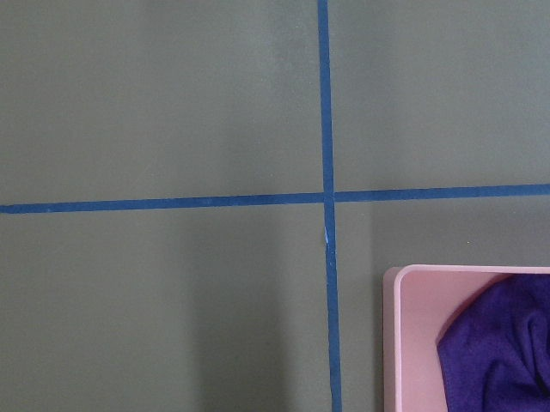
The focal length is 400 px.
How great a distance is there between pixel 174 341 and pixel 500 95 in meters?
0.395

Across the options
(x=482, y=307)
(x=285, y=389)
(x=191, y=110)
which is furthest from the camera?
(x=191, y=110)

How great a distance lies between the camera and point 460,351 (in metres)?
0.353

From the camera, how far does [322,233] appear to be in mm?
386

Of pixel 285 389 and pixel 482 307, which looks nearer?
pixel 482 307

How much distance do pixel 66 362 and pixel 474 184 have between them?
1.441ft

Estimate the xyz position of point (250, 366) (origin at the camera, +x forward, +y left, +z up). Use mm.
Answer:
(384, 25, -156)

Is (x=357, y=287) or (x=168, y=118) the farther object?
(x=168, y=118)

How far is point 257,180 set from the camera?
0.395m

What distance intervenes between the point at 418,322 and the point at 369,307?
0.046m

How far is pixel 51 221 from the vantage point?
0.413 meters

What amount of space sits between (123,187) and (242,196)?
0.124 meters

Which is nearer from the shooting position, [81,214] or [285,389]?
[285,389]

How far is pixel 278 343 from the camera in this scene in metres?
0.383

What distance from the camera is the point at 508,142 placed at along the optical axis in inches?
14.76

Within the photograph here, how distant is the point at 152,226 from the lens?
403 millimetres

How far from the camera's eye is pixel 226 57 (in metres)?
0.407

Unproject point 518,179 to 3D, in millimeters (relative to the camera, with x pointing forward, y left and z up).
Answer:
(372, -227, 23)

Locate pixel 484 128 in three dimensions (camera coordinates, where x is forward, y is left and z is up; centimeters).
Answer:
(37.8, -19.8, 7.3)

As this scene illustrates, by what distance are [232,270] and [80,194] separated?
0.178m

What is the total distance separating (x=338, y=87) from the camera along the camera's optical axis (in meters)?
0.394

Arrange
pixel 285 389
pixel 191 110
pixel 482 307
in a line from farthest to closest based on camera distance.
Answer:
pixel 191 110 → pixel 285 389 → pixel 482 307

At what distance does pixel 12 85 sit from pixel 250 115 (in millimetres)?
264
